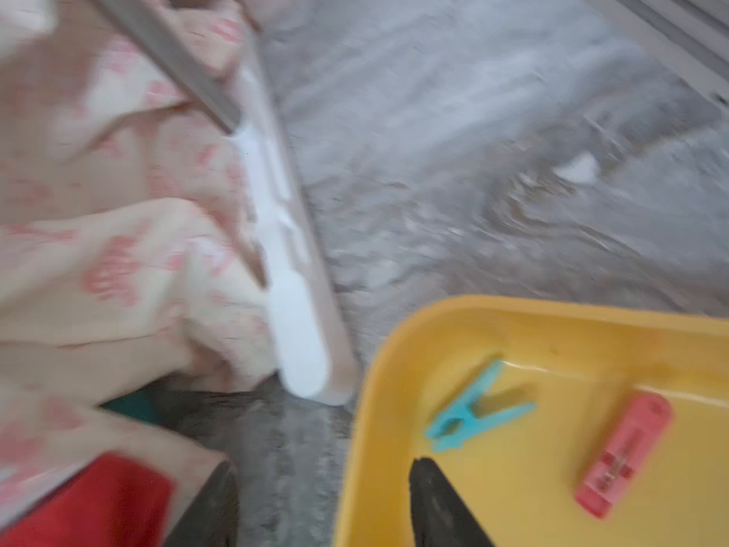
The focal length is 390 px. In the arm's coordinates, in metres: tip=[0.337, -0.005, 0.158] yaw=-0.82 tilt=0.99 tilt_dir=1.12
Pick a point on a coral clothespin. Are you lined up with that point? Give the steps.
Coral clothespin: at (622, 455)
Spot straight below the gripper: (458, 468)
Gap right in the picture ≈ 0.075 m
Gap up in the picture ≈ 0.007 m
Picture right, in the arm's axes = (cos(yaw), sin(yaw)) = (cos(-0.82), sin(-0.82)) = (0.682, -0.731)
Picture up, in the arm's axes = (-sin(yaw), cos(yaw)) = (0.731, 0.682)
Move = gap right * picture right + gap up * picture up = 0.075 * (0.682, -0.731) + 0.007 * (0.731, 0.682) = (0.056, -0.050) m
Target = tip + move = (0.337, -0.005) + (0.056, -0.050) = (0.393, -0.055) m
Distance to move = sqrt(0.056^2 + (-0.050)^2) = 0.075 m
Lined up (within 0.02 m)? 0.075 >= 0.02, so no
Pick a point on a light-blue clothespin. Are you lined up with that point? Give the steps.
Light-blue clothespin: at (466, 414)
Spot straight below the gripper: (458, 468)
Gap right in the picture ≈ 0.008 m
Gap up in the picture ≈ 0.025 m
Picture right, in the arm's axes = (cos(yaw), sin(yaw)) = (cos(-0.82), sin(-0.82)) = (0.682, -0.731)
Picture up, in the arm's axes = (-sin(yaw), cos(yaw)) = (0.731, 0.682)
Move = gap right * picture right + gap up * picture up = 0.008 * (0.682, -0.731) + 0.025 * (0.731, 0.682) = (0.024, 0.011) m
Target = tip + move = (0.337, -0.005) + (0.024, 0.011) = (0.361, 0.006) m
Distance to move = sqrt(0.024^2 + 0.011^2) = 0.026 m
Lined up (within 0.02 m)? 0.026 >= 0.02, so no
